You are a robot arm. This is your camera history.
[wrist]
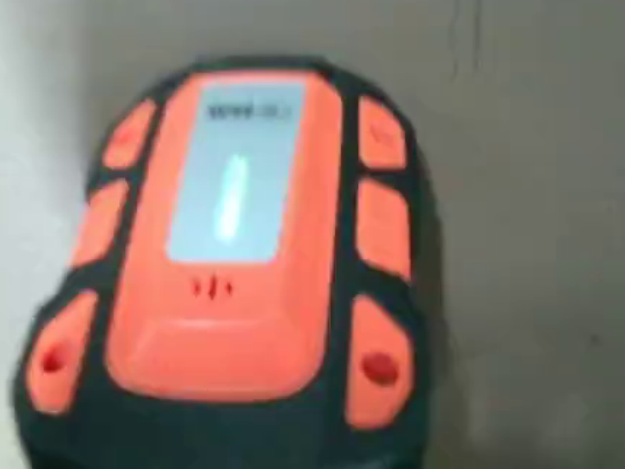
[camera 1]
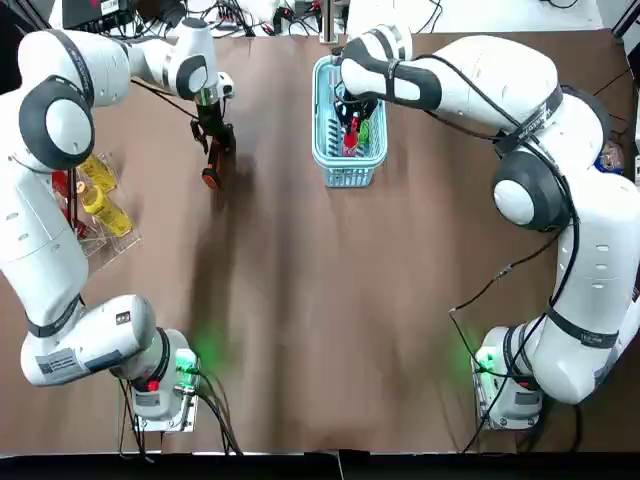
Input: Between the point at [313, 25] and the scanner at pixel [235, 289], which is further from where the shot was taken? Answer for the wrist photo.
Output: point at [313, 25]
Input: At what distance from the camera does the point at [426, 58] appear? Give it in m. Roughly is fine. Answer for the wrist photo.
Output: 0.14
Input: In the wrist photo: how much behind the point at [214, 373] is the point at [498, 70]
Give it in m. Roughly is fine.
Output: 0.06
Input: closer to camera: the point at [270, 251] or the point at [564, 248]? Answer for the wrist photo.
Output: point at [270, 251]
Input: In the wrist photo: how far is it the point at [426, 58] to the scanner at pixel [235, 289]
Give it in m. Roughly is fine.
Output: 0.08
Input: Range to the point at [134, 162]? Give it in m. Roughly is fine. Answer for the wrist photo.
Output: 0.11
